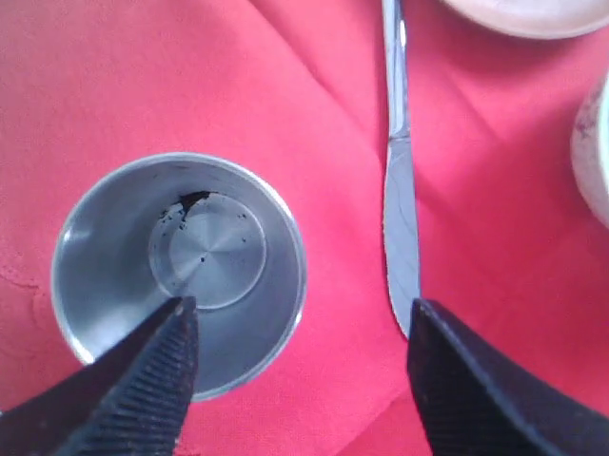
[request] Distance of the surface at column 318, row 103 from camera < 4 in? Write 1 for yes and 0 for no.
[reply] 0
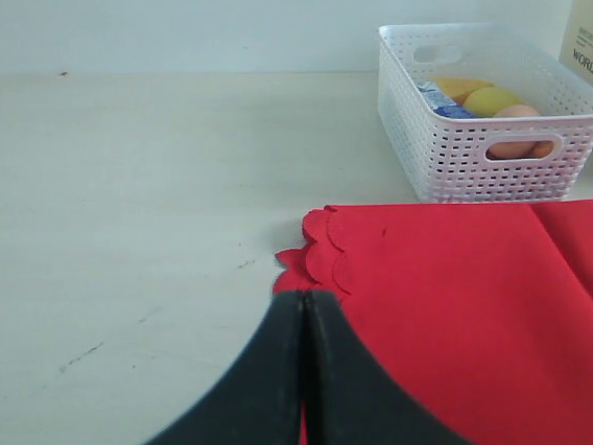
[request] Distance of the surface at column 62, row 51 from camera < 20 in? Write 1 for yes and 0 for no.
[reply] 0
